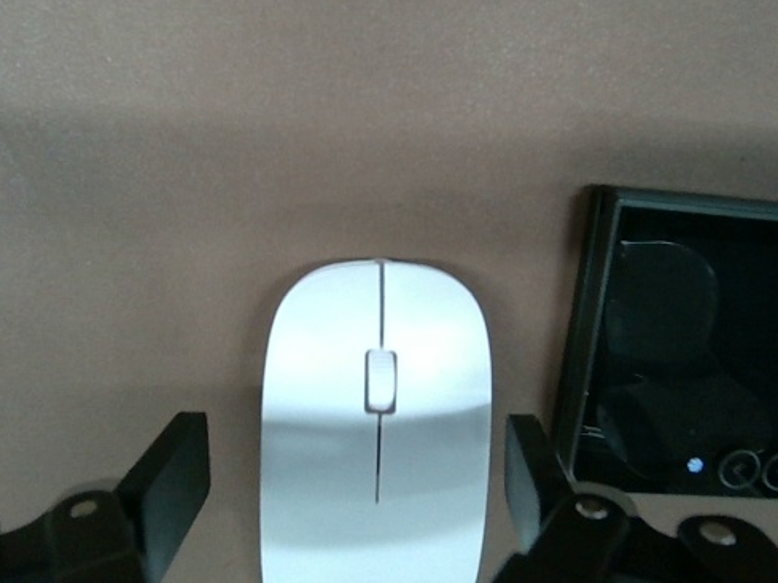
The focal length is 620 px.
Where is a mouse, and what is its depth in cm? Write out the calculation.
Position in the image: (377, 375)
Edges: (261, 430), (490, 430)
Span in the image = 490 - 261 = 229 px
Physical span ~ 5.6 cm
Distance from the camera = focal length * physical span / span in the image = 620 * 5.6 / 229 = 15.2 cm
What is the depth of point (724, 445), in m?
0.17
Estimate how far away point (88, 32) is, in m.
0.15
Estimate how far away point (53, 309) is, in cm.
15.7
